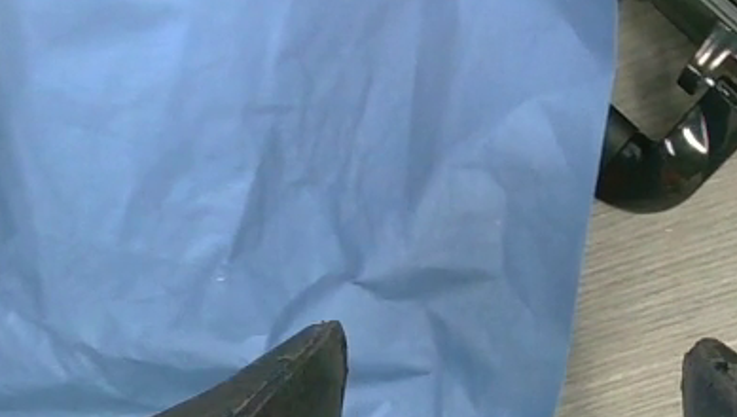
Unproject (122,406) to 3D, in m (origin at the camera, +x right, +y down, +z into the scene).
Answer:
(-0.085, 0.070, 0.306)

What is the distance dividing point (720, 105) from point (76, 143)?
0.20 meters

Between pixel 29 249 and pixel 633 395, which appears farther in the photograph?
pixel 29 249

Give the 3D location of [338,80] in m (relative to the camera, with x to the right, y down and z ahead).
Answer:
(-0.007, -0.036, 0.241)

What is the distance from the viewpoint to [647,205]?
0.24m

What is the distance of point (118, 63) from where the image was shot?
0.27 metres

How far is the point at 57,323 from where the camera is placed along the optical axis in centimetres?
29.5

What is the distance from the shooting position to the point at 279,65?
9.82 inches

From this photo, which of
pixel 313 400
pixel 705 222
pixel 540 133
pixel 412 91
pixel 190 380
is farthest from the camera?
pixel 190 380

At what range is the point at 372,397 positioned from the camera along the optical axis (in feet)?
0.86

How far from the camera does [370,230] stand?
0.24 meters

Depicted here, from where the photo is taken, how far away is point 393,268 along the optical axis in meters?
0.23

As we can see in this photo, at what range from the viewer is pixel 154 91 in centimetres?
26.9

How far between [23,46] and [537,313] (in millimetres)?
183

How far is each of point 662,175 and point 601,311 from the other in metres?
0.06

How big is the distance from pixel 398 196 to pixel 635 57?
9.8 centimetres

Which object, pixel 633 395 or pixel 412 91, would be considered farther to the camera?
pixel 633 395

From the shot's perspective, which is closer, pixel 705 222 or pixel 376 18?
pixel 376 18

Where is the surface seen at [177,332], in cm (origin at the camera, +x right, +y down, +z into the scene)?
(-6.0, 4.1, 28.1)

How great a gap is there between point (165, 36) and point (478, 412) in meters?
0.15

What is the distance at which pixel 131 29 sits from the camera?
0.27 meters

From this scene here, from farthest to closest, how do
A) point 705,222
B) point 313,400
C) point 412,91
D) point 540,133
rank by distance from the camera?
1. point 705,222
2. point 412,91
3. point 540,133
4. point 313,400

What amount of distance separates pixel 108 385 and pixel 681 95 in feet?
0.72
